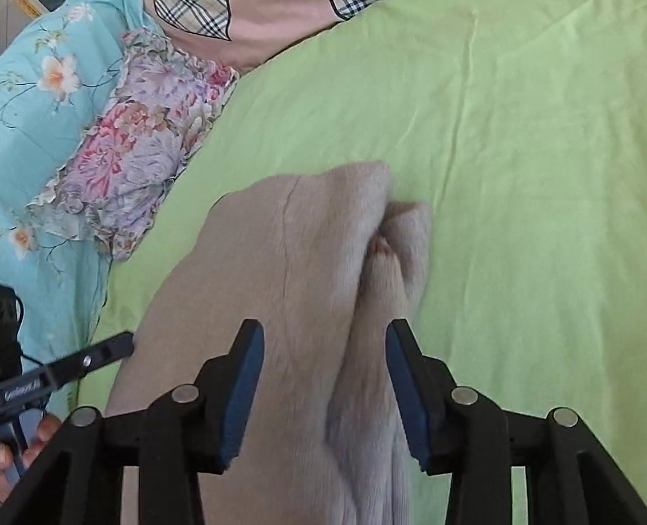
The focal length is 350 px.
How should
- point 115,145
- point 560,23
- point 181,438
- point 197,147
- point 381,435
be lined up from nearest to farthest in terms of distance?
1. point 181,438
2. point 381,435
3. point 560,23
4. point 115,145
5. point 197,147

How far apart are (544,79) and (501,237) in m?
0.150

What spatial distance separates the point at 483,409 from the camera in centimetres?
7.3

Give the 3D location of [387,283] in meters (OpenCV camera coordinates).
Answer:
(0.032, 0.011, 0.174)

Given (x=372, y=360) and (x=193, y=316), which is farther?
(x=193, y=316)

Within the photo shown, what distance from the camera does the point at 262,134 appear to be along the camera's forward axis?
1.430 feet

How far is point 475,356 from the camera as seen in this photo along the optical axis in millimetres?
166

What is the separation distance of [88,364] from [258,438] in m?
0.154

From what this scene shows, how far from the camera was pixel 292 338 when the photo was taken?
16.4 cm

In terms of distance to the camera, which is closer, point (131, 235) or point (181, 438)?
point (181, 438)

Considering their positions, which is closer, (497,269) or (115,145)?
(497,269)

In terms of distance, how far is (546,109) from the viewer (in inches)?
8.09

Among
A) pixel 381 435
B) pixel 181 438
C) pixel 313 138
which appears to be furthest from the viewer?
pixel 313 138

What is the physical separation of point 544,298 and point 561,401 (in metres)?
0.055

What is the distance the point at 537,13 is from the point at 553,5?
2.2 centimetres

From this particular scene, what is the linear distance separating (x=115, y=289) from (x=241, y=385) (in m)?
0.532

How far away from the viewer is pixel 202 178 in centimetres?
52.0

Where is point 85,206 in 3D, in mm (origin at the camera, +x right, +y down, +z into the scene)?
(-428, -94, 529)

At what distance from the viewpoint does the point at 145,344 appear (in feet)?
0.764

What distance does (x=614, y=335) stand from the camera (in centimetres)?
12.5

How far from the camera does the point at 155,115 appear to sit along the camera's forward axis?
22.21 inches

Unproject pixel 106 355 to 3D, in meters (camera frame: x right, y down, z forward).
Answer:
(-0.159, 0.071, 0.220)

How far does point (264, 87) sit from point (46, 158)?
1.383 feet
